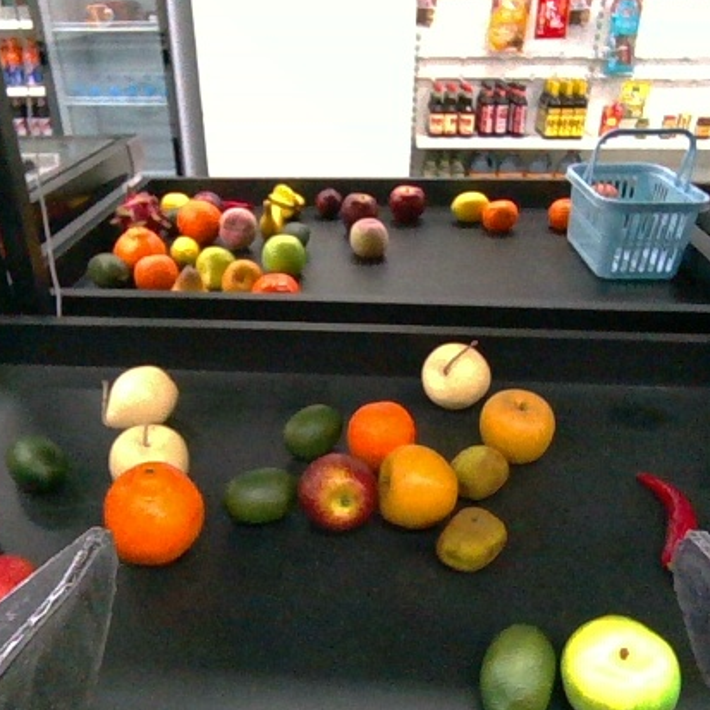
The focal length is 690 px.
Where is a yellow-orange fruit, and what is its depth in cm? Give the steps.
Pixel: (416, 487)
Endpoints: (417, 444), (417, 528)
Size in pixels = 528 - 444 = 84 px
Real size ≈ 8.9 cm
Distance from the camera = focal length × real size / size in pixels = 690 × 8.9 / 84 = 73.1 cm
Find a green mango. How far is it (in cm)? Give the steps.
Pixel: (518, 673)
Endpoints: (480, 676), (556, 676)
Size in pixels = 556 - 480 = 76 px
Real size ≈ 5.8 cm
Distance from the camera = focal length × real size / size in pixels = 690 × 5.8 / 76 = 52.7 cm
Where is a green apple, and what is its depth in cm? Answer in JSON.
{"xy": [619, 673], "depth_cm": 50.3}
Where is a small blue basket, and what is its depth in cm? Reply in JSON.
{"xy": [623, 214], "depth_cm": 136.0}
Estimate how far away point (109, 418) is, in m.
0.866
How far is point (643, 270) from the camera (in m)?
1.437
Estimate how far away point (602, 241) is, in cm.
140.3
